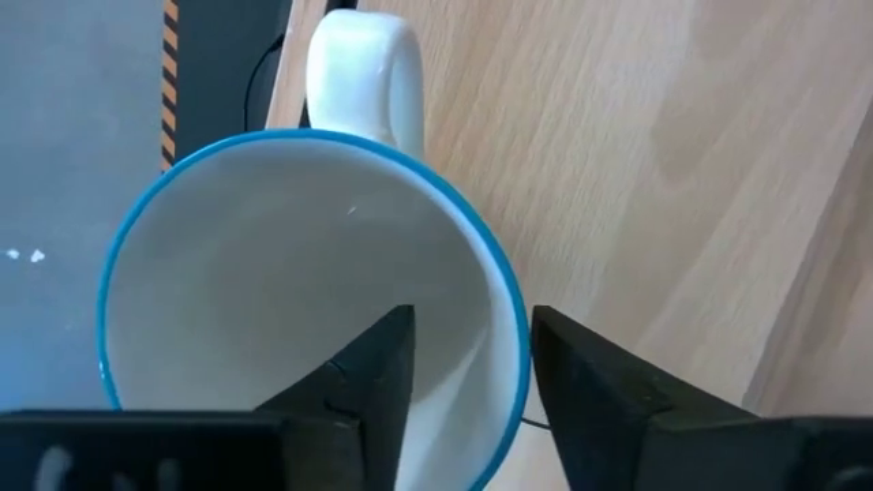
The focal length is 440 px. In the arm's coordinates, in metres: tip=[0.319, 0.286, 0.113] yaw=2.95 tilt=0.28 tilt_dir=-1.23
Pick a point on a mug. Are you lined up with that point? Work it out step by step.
Mug: at (262, 224)
Where the gripper would land: (490, 277)
Gap right in the image ≈ -0.054 m
Gap up in the image ≈ 0.025 m
Image right, in the arm's axes = (cos(yaw), sin(yaw)) = (cos(2.95), sin(2.95)) = (-0.982, 0.190)
Image up, in the arm's axes = (-sin(yaw), cos(yaw)) = (-0.190, -0.982)
Move = gap right × image right + gap up × image up = -0.054 × (-0.982, 0.190) + 0.025 × (-0.190, -0.982) = (0.048, -0.035) m
New position = tip + move = (0.319, 0.286) + (0.048, -0.035) = (0.367, 0.251) m
Length of the move = √(0.048² + (-0.035)²) = 0.059 m
Lined up (within 0.02 m)? 0.059 ≥ 0.02, so no
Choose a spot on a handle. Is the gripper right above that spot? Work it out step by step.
Handle: at (364, 86)
Where the gripper would land: (490, 277)
Gap right in the image ≈ -0.023 m
Gap up in the image ≈ 0.054 m
Image right, in the arm's axes = (cos(yaw), sin(yaw)) = (cos(2.95), sin(2.95)) = (-0.982, 0.190)
Image up, in the arm's axes = (-sin(yaw), cos(yaw)) = (-0.190, -0.982)
Move = gap right × image right + gap up × image up = -0.023 × (-0.982, 0.190) + 0.054 × (-0.190, -0.982) = (0.012, -0.057) m
New position = tip + move = (0.319, 0.286) + (0.012, -0.057) = (0.331, 0.229) m
Length of the move = √(0.012² + (-0.057)²) = 0.058 m
Lined up (within 0.02 m)? 0.058 ≥ 0.02, so no
